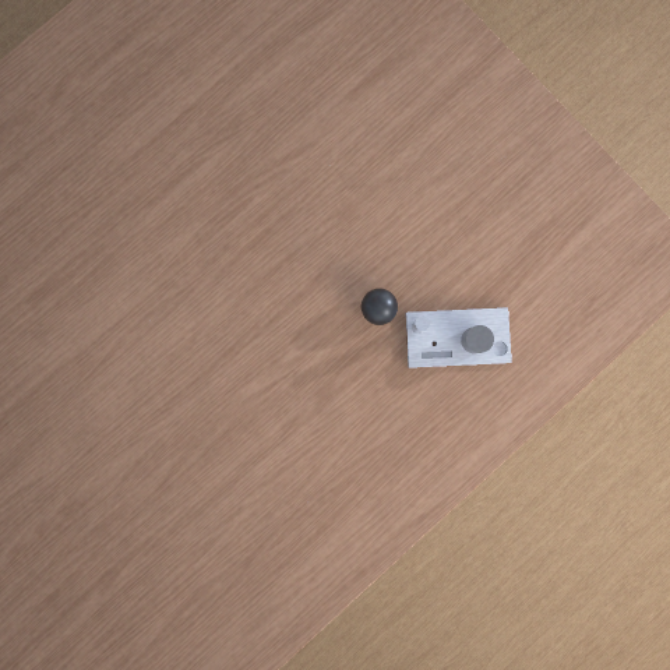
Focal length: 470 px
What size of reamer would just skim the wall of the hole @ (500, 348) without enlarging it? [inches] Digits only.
1
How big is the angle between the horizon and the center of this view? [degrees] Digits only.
84
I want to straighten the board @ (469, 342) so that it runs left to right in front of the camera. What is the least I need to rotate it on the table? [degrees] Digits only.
2
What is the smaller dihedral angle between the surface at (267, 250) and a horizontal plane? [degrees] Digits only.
0
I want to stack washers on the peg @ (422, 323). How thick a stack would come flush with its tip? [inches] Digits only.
3
